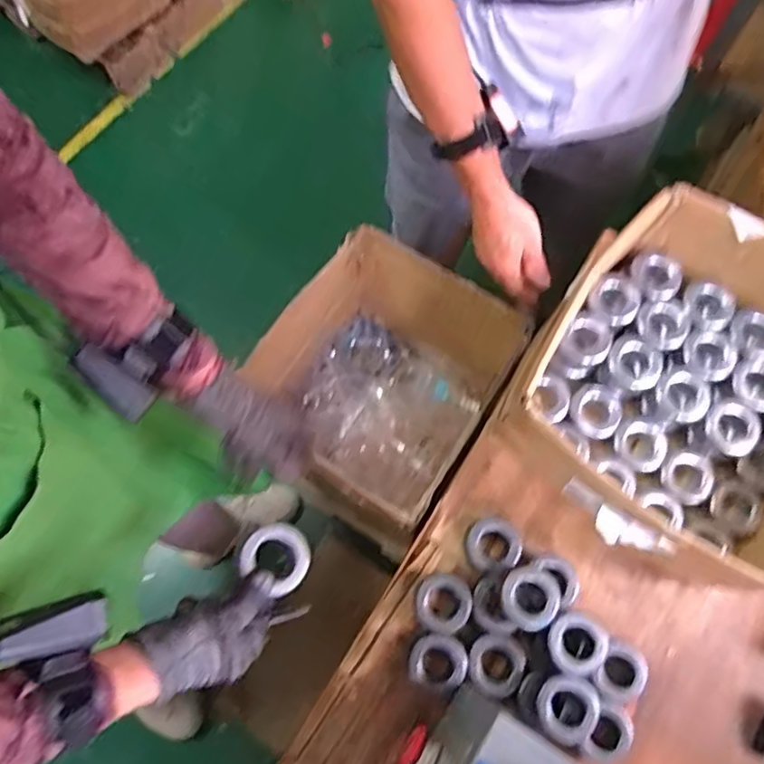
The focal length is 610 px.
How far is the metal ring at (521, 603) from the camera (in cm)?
64.4
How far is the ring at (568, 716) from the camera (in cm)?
61.7
